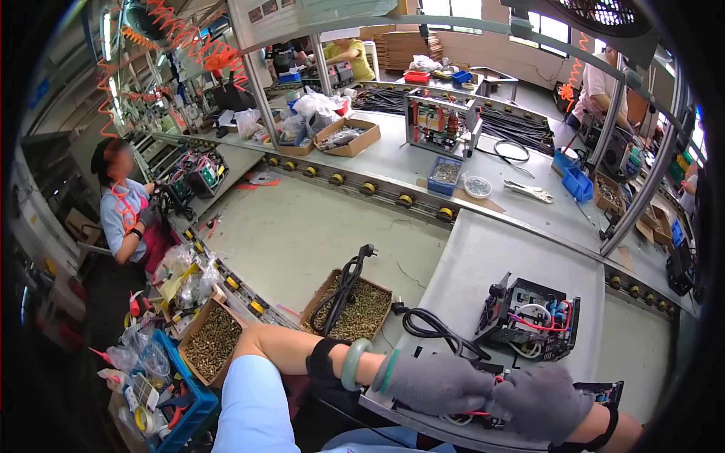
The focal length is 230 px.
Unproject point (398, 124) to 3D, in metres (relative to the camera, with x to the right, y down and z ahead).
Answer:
(0.196, -0.480, 1.078)

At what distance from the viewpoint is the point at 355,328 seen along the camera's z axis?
547 mm

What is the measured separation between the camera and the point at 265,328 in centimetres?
27.0

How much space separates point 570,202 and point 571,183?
0.275 ft

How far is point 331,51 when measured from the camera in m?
1.699

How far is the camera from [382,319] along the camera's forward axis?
552 mm

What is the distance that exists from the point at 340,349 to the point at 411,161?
770 mm

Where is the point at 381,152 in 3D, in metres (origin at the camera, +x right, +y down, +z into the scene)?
(0.096, -0.290, 0.953)

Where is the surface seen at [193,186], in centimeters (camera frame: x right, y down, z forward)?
(-82.8, -17.3, 93.0)

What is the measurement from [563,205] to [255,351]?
975 millimetres

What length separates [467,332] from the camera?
449 millimetres

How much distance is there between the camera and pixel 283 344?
0.251 m

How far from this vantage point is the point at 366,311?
58.1cm

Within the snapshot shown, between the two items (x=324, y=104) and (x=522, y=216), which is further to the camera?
(x=324, y=104)

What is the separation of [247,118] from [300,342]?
1.437m

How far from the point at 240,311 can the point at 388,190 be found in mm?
636

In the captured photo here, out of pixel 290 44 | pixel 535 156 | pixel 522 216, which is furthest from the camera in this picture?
pixel 290 44

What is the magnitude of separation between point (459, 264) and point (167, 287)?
36.72 inches

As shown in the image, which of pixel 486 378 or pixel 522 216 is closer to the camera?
pixel 486 378

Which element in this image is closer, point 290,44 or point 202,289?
point 202,289

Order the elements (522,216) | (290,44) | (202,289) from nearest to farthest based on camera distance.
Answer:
(202,289) → (522,216) → (290,44)

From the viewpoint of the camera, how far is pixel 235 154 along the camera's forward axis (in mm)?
1221

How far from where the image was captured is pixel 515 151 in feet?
2.713
